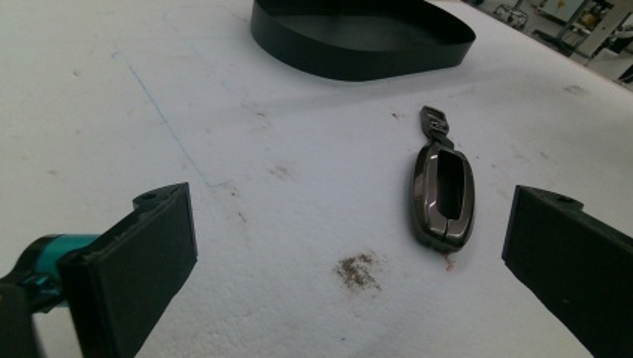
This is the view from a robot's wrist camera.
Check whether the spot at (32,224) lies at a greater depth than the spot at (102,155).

no

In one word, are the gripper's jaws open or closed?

open

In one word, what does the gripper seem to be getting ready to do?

grasping

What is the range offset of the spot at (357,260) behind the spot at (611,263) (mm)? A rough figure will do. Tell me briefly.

I'd say 102mm.

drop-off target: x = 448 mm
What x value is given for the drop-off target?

448 mm

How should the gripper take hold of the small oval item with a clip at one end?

gently by its long sides

